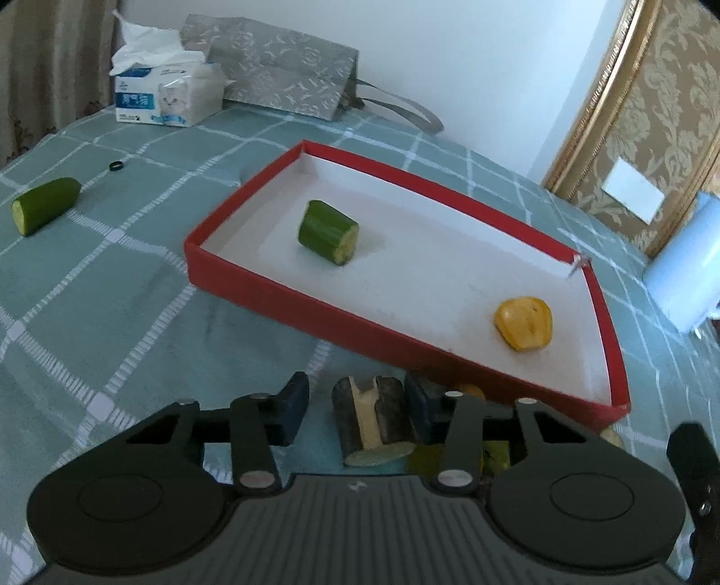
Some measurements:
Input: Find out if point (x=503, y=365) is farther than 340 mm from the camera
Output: no
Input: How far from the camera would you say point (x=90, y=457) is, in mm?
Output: 53
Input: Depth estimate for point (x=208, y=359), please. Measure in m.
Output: 0.167
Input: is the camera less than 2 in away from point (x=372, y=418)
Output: no
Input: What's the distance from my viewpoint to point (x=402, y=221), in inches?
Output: 11.9
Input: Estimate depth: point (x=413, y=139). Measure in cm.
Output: 49.2
